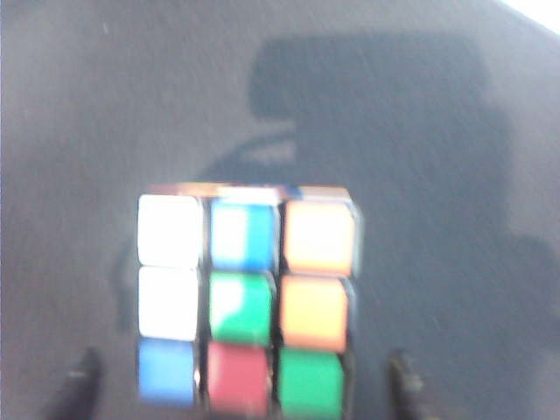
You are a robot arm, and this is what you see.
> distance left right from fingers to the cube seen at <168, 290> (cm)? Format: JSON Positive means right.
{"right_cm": -2.3}
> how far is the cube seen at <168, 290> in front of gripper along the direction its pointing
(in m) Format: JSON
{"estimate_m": 0.017}
